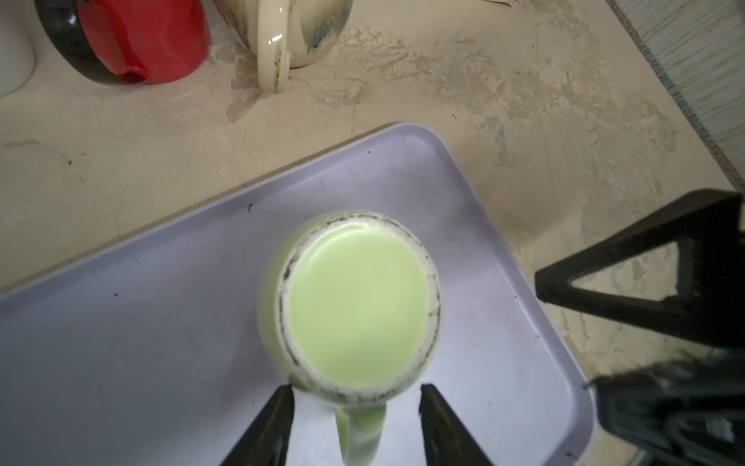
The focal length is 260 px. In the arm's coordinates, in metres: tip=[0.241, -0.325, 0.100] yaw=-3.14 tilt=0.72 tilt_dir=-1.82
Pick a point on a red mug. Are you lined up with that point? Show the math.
Red mug: pixel (125, 41)
Going straight down, the gripper lands at: (355, 375)
Offset right in the picture ~ -0.129 m
Offset up in the picture ~ 0.165 m
Picture right, in the arm's axes = (cos(yaw), sin(yaw)) = (cos(-3.14), sin(-3.14)) = (-1.000, -0.002)
Picture up, in the arm's axes = (-sin(yaw), cos(yaw)) = (0.002, -1.000)
Move = offset right * picture right + offset up * picture up = -0.129 * (-1.000, -0.002) + 0.165 * (0.002, -1.000) = (0.129, -0.165) m
New position = tip + move = (0.241, -0.325) + (0.129, -0.165) = (0.370, -0.490) m
Distance to move = sqrt(0.129**2 + (-0.165)**2) = 0.209 m
Lined up (within 0.02 m)? 0.209 >= 0.02, so no
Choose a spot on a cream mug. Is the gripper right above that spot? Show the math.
Cream mug: pixel (278, 20)
Going straight down, the gripper lands at: (355, 375)
Offset right in the picture ~ -0.039 m
Offset up in the picture ~ 0.164 m
Picture right, in the arm's axes = (cos(yaw), sin(yaw)) = (cos(-3.14), sin(-3.14)) = (-1.000, -0.002)
Picture up, in the arm's axes = (-sin(yaw), cos(yaw)) = (0.002, -1.000)
Move = offset right * picture right + offset up * picture up = -0.039 * (-1.000, -0.002) + 0.164 * (0.002, -1.000) = (0.039, -0.164) m
New position = tip + move = (0.241, -0.325) + (0.039, -0.164) = (0.280, -0.489) m
Distance to move = sqrt(0.039**2 + (-0.164)**2) = 0.169 m
Lined up (within 0.02 m)? 0.169 >= 0.02, so no
